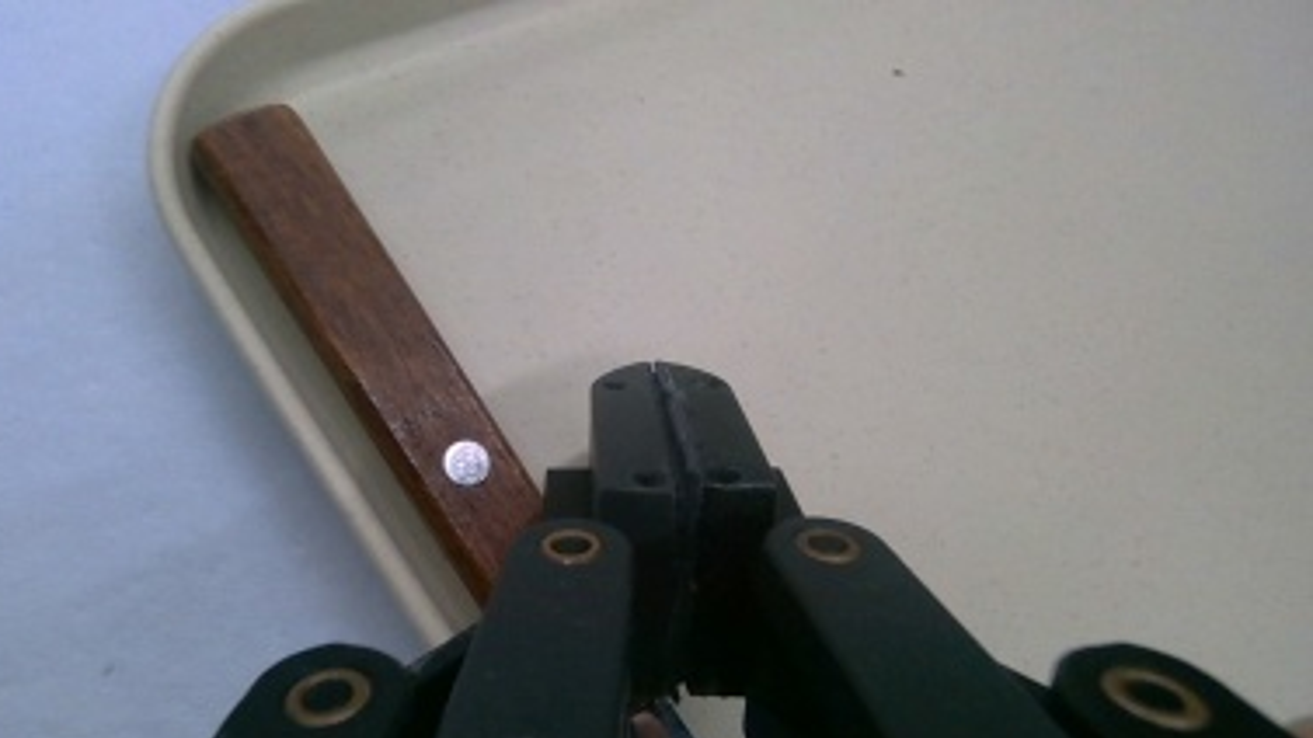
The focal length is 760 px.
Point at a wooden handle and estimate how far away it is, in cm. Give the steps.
Position in the image: (322, 252)
Edges: (333, 372), (424, 313)
Size in pixels = √((424 − 333)² + (372 − 313)²) = 108 px
Physical size ≈ 1.4 cm
Distance from the camera = focal length × physical size / size in pixels = 760 × 1.4 / 108 = 9.9 cm
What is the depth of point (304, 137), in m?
0.11
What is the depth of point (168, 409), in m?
0.10
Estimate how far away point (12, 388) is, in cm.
10.0
